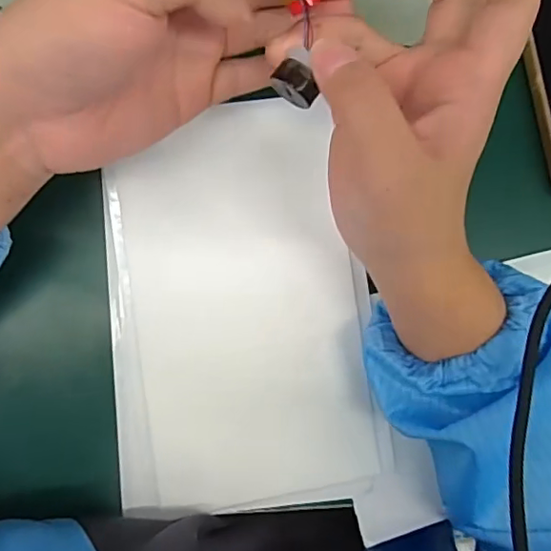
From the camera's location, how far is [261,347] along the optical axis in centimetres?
33.1

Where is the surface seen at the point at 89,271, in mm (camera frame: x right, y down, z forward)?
(-109, -3, 309)

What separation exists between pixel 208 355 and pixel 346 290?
0.093m

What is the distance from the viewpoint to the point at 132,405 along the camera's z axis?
1.031 feet

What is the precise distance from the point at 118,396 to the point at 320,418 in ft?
0.402

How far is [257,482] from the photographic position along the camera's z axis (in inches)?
12.95

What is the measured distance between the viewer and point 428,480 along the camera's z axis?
34.4cm

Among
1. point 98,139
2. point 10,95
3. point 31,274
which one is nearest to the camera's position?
point 10,95

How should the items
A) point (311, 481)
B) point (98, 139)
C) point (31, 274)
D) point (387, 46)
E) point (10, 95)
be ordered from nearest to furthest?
1. point (10, 95)
2. point (98, 139)
3. point (387, 46)
4. point (31, 274)
5. point (311, 481)

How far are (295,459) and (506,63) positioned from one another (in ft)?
0.797

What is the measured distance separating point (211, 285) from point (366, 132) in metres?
0.156

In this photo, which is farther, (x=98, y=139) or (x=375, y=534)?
(x=375, y=534)

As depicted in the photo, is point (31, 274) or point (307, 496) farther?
point (307, 496)

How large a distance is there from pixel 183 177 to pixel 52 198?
7.6 centimetres

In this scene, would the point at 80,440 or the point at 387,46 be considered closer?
the point at 387,46

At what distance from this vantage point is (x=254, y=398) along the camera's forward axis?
0.330 meters

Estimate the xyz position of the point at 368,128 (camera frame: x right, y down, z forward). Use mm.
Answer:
(35, -57, 204)

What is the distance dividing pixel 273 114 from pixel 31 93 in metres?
0.157

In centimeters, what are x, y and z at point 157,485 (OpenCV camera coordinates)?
(-6.8, 12.1, 31.5)

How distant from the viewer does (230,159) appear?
31.7 cm

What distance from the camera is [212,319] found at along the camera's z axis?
0.328m

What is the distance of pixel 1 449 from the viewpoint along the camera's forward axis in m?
0.299

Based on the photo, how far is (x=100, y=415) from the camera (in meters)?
0.311
